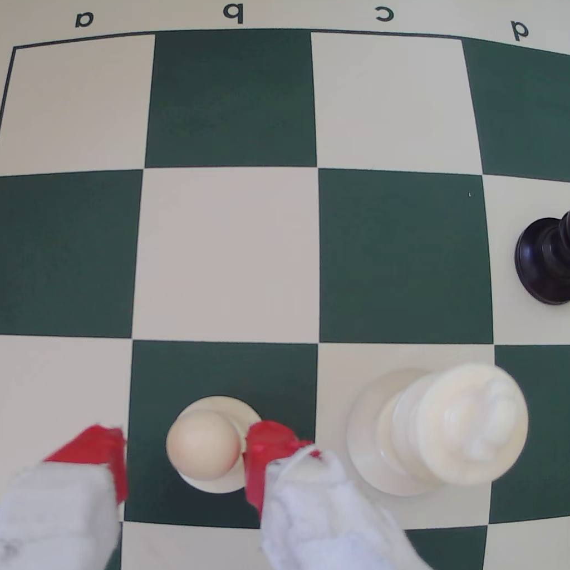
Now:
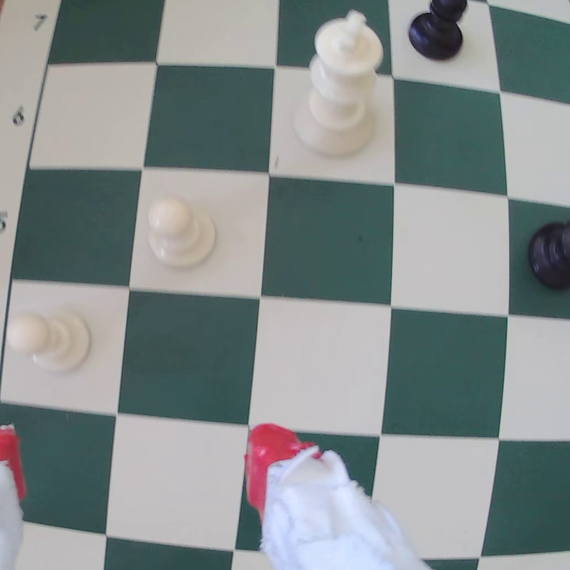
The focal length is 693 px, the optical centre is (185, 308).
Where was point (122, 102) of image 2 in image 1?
[87, 415]
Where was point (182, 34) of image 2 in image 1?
[173, 292]
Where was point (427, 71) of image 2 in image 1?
[542, 334]
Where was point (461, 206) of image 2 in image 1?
out of view
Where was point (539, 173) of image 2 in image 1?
out of view
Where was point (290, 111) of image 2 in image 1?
[344, 428]
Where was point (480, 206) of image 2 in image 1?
out of view
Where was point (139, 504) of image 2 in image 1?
out of view
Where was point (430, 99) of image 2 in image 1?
[545, 382]
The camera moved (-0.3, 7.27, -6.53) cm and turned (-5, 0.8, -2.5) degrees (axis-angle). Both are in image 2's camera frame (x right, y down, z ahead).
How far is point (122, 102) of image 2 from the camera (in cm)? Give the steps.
Same point in image 1: (87, 415)
Lens distortion: too large to triangulate
Estimated depth ≈ 20.4 cm
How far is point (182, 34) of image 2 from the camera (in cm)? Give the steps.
Same point in image 1: (173, 292)
Lens distortion: too large to triangulate
Estimated depth ≈ 20.5 cm
